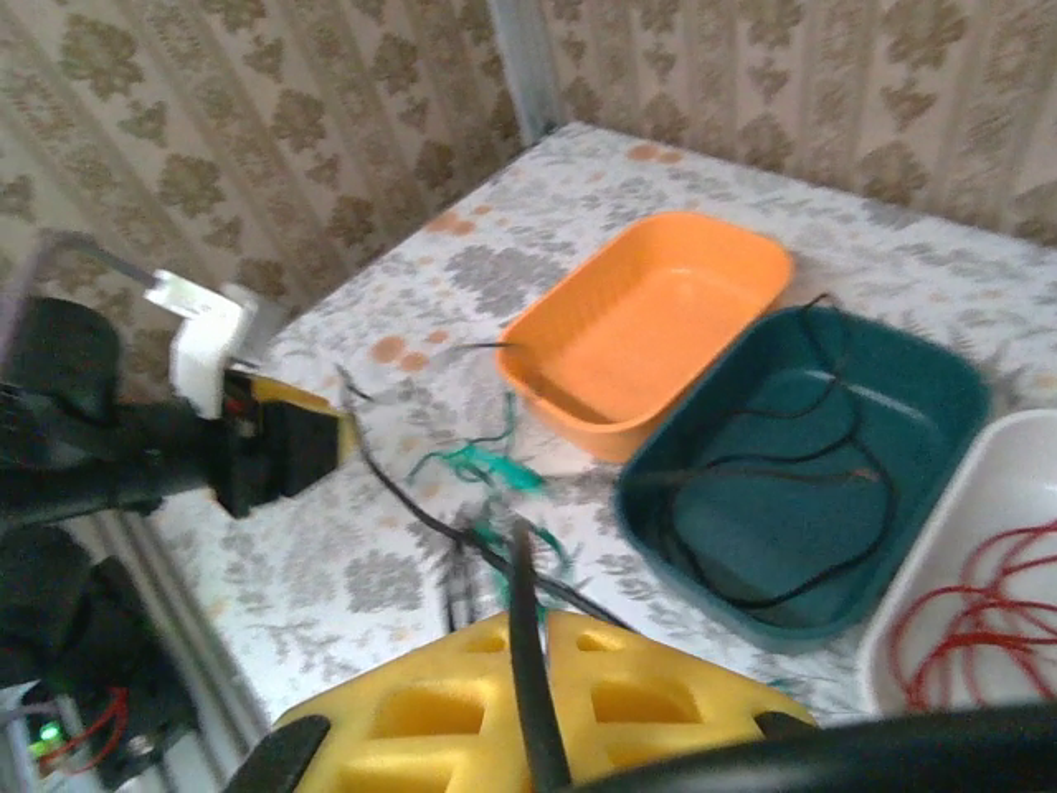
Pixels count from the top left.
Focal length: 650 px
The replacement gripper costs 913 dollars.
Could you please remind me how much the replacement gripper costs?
The replacement gripper costs 913 dollars.
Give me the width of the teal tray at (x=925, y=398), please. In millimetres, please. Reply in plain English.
It measures about 163 millimetres.
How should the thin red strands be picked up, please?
Please grip them gently and lift slowly, as the loops could tangle or snag.
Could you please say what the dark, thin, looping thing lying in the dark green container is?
It appears to be a length of black cable or cord.
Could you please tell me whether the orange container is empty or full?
It looks empty.
